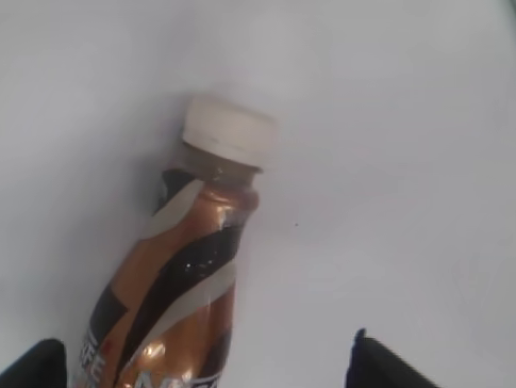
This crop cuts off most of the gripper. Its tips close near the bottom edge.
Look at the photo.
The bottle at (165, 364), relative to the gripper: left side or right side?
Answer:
left
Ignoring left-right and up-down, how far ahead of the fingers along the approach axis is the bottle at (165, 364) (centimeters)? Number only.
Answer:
5.8
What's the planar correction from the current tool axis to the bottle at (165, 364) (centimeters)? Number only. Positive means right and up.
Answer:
-1.4, -3.6
